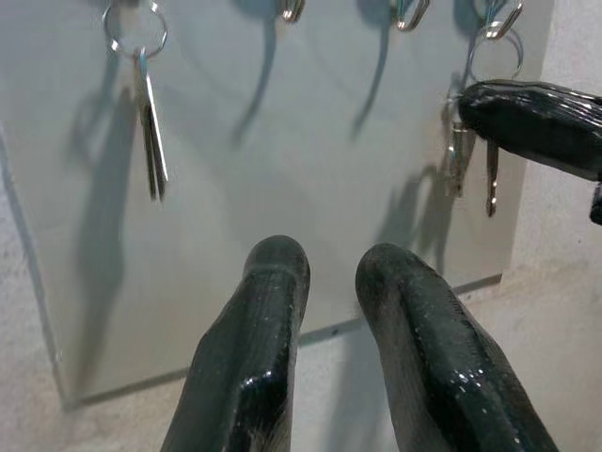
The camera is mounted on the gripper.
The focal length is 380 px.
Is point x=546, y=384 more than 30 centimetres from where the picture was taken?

Yes

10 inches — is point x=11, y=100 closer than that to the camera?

Yes

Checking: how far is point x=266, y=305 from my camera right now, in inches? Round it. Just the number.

3

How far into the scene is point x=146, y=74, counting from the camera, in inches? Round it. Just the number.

6

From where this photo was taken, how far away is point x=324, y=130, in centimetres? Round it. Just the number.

18

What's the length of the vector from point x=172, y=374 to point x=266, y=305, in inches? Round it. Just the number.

6

